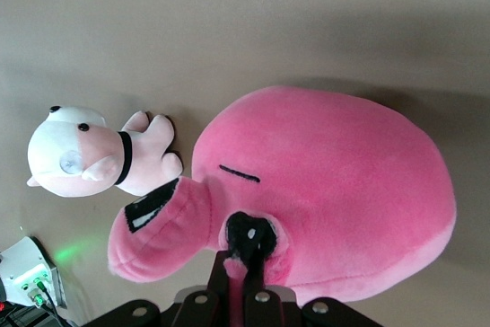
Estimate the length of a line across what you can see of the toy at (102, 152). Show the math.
Physical size ~ 17.6 cm
Edges: (28, 150), (175, 154)
Size in the image = sqrt((175 - 28)**2 + (154 - 150)**2) = 147 px
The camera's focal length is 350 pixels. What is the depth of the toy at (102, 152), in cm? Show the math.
Depth = focal length * physical size / size in the image = 350 * 17.6 / 147 = 41.9 cm
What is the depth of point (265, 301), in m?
0.114
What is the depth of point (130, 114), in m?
0.552
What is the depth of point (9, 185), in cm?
103.8
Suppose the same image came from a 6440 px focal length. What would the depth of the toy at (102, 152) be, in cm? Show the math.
Depth = focal length * physical size / size in the image = 6440 * 17.6 / 147 = 771.0 cm
